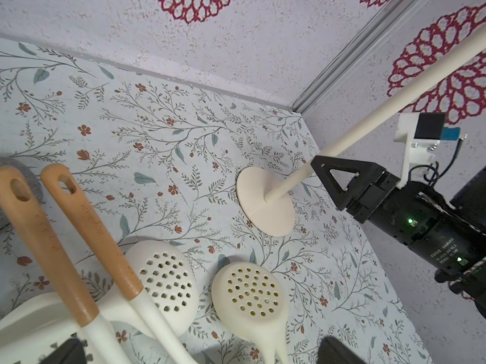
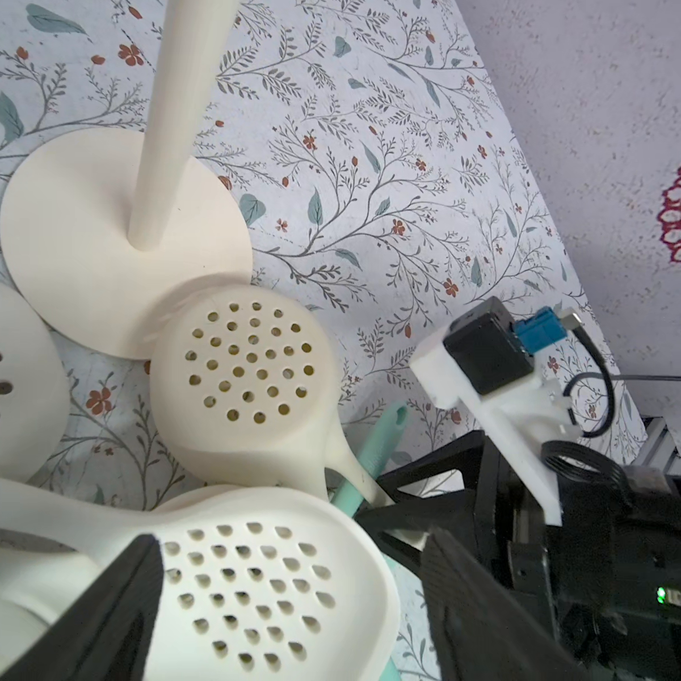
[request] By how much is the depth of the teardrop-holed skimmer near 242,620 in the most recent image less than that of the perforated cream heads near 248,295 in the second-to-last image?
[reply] 5.2 in
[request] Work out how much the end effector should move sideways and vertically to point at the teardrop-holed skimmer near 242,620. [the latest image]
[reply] 1.0 in to the left; 3.6 in down
